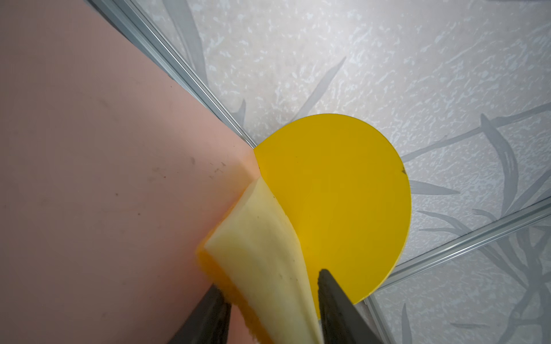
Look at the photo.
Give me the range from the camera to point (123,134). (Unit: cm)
Estimated at 10.5 cm.
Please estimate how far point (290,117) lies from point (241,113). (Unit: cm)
Approximately 8.8 cm.
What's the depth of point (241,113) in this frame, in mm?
I'd say 337 mm.
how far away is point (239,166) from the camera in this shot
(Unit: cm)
About 20.9 cm.
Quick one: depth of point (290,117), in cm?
It's roughly 35.1 cm from the lens.
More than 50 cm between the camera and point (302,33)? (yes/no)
no
